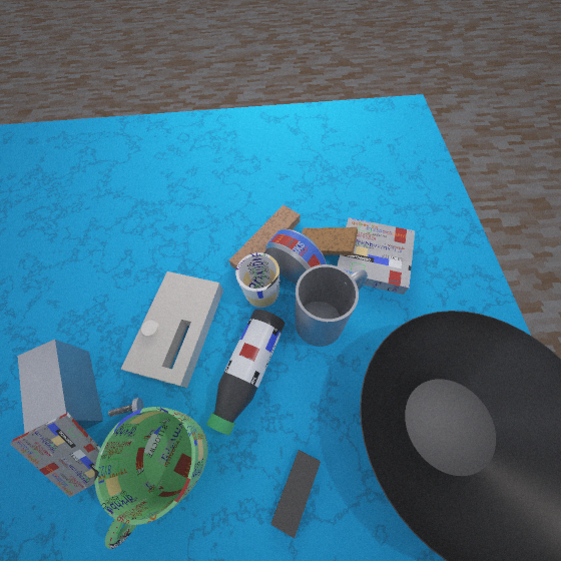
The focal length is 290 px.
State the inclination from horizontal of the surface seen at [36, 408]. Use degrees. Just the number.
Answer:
0
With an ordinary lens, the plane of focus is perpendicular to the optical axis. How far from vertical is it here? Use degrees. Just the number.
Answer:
64
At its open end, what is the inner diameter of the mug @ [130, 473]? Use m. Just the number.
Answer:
0.088
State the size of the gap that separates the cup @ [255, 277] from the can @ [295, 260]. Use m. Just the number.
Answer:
0.008
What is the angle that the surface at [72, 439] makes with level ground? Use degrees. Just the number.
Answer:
49
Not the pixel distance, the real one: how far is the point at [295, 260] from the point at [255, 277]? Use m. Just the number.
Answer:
0.089
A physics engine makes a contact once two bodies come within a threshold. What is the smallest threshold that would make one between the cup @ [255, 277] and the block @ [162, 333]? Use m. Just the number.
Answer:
0.031
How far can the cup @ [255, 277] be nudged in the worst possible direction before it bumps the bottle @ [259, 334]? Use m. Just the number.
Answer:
0.013
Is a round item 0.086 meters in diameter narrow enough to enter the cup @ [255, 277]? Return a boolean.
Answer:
False
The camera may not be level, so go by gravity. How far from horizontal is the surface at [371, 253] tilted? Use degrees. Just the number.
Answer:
0
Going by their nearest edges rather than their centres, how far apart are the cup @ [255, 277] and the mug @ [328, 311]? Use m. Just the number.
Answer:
0.033
